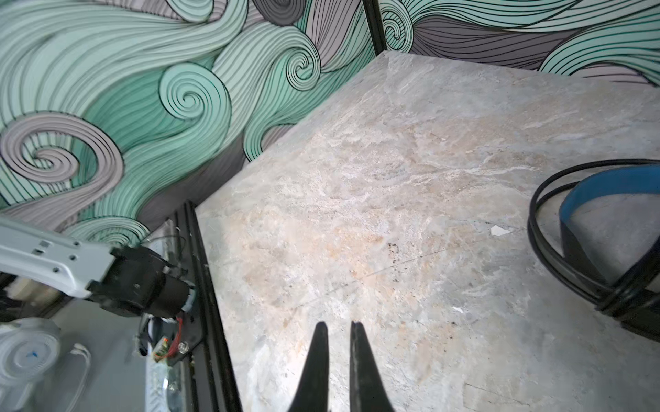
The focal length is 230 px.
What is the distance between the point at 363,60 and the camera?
29.82 inches

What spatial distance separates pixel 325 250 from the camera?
39.6cm

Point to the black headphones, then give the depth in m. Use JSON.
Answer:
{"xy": [589, 242], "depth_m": 0.265}

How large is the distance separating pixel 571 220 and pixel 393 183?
236 millimetres

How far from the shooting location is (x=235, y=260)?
465mm

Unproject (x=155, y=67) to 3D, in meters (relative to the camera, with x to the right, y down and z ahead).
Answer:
(-0.400, -0.276, 0.503)

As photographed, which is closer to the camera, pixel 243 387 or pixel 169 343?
pixel 243 387

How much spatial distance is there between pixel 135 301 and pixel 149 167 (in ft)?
1.258

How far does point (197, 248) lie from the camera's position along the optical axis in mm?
528

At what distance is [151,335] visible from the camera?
43.3 cm

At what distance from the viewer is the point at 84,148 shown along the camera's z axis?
50.4cm

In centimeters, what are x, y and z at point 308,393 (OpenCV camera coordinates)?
(-0.8, 4.8, 6.3)

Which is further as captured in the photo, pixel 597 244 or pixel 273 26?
pixel 273 26

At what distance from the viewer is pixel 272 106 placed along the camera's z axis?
67.3 cm

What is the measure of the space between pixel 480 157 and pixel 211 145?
2.104ft

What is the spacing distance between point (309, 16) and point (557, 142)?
61.5 centimetres

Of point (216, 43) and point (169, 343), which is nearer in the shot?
point (169, 343)

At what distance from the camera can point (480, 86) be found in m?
0.472
